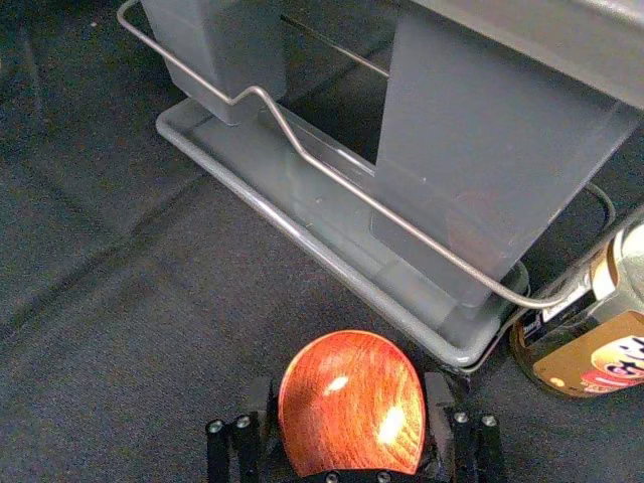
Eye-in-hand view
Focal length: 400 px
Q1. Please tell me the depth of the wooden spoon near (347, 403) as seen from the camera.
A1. 0.154 metres

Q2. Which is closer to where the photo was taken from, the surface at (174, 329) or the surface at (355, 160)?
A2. the surface at (174, 329)

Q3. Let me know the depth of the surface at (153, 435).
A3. 0.179 metres

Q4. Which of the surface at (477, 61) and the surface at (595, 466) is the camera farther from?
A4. the surface at (595, 466)

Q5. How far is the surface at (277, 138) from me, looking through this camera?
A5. 0.228 metres

